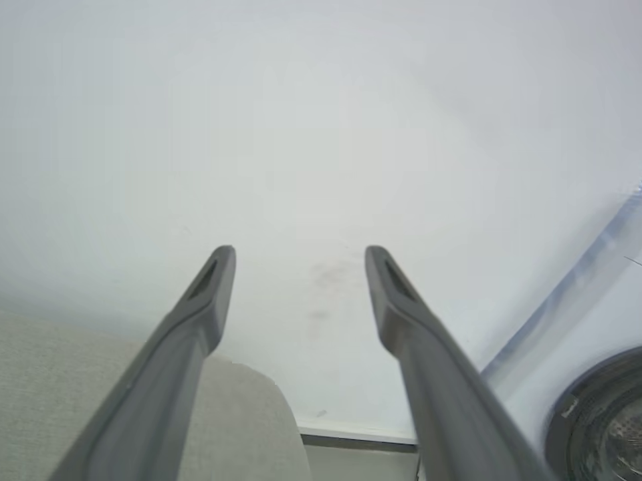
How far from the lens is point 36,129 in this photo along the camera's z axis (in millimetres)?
378

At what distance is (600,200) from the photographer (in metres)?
0.598

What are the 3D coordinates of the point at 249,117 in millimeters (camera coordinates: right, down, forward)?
(-96, -166, 435)

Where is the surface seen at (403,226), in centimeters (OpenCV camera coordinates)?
(13.2, -2.4, 54.5)

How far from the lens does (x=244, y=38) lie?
0.397 metres

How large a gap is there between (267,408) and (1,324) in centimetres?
31.0

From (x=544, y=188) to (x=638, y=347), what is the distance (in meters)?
0.302

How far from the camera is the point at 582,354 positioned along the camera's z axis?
56.6cm

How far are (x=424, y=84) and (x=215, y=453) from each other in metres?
0.516

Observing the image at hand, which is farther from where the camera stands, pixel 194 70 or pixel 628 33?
pixel 628 33

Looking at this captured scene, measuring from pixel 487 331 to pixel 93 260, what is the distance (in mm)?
714

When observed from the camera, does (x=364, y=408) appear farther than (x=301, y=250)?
Yes

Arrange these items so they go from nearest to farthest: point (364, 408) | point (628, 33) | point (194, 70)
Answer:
point (194, 70) → point (628, 33) → point (364, 408)

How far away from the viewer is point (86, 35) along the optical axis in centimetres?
35.4

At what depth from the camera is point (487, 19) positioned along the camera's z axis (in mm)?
443

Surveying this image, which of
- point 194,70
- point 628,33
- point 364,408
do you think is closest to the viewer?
point 194,70

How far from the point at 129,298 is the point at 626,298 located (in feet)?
2.549

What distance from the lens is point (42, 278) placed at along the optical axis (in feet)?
1.477

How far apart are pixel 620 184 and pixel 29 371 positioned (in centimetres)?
87.7

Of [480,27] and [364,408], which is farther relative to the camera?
[364,408]

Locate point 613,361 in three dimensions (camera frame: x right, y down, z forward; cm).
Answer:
(48.4, 20.1, 56.4)

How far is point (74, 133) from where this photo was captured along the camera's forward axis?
39.0cm

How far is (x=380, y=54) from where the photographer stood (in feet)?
1.439
